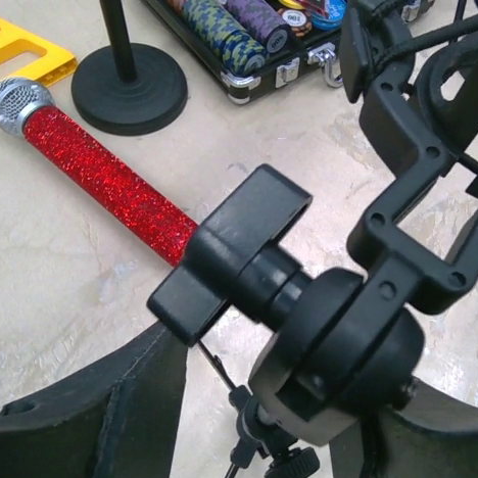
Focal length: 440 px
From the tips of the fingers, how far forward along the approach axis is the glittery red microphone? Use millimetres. 241
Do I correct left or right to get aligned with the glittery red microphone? left
